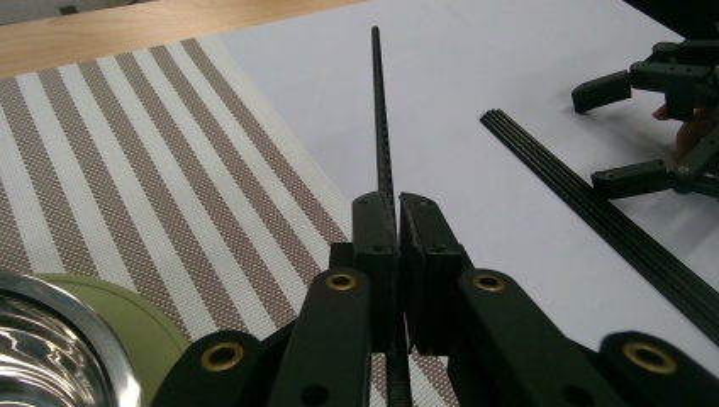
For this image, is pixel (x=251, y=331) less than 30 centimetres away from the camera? Yes
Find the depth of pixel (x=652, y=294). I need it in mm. 224 millimetres
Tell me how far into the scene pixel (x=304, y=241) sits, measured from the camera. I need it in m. 0.202 metres
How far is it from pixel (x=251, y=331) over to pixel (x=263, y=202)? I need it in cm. 7.2 centimetres
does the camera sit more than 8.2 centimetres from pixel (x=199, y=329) Yes
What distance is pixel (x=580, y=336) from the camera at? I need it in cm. 20.0 centimetres
